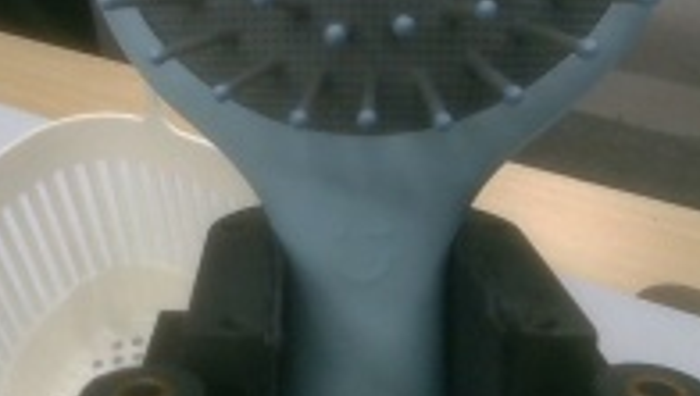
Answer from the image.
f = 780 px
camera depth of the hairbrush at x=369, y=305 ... 90 millimeters.
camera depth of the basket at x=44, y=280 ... 286 millimeters.
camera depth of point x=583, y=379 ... 75 millimeters.
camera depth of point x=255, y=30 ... 86 millimeters.
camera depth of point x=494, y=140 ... 88 millimeters.
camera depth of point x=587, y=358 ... 76 millimeters.
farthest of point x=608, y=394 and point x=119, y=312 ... Point x=119, y=312.
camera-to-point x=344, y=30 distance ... 84 millimeters.
